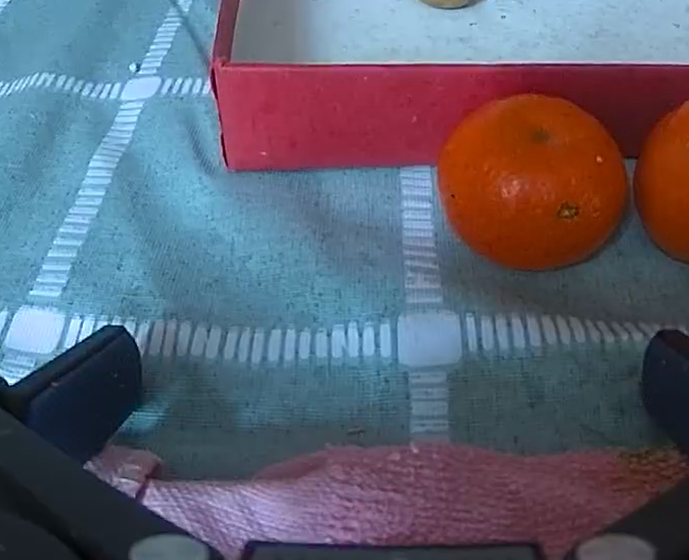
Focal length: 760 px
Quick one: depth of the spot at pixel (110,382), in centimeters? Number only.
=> 13.3
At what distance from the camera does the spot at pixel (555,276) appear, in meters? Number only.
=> 0.177
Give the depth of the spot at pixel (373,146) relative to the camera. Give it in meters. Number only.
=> 0.200
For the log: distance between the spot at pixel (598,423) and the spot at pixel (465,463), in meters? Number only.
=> 0.038
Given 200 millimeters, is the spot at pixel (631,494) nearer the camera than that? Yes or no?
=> yes
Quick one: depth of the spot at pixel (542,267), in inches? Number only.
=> 6.8
